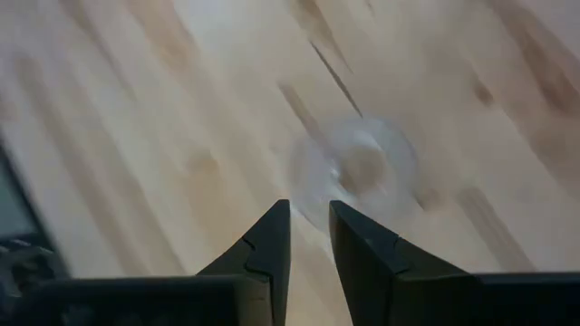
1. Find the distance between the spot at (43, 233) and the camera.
339 mm
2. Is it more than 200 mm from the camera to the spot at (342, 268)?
no
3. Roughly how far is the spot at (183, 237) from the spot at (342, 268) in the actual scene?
238 mm
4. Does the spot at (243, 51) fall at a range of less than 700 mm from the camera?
yes
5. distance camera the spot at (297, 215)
262 mm
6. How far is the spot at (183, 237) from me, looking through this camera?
294 mm
